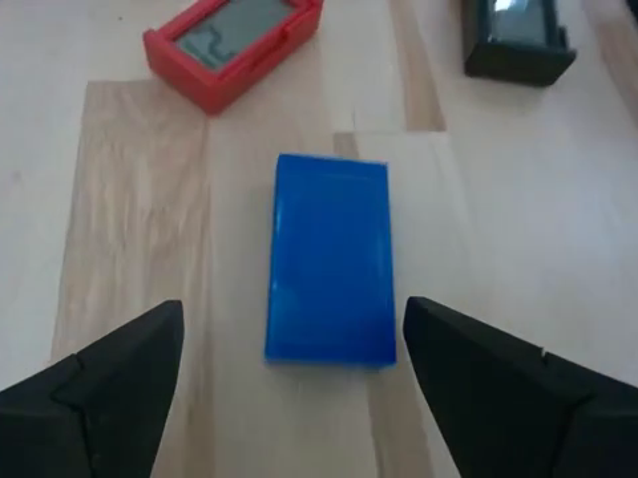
Getting the fingertips onto the blue rectangle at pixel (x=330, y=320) requires moving 0.4 inches right, 0.2 inches down and 0.3 inches forward.
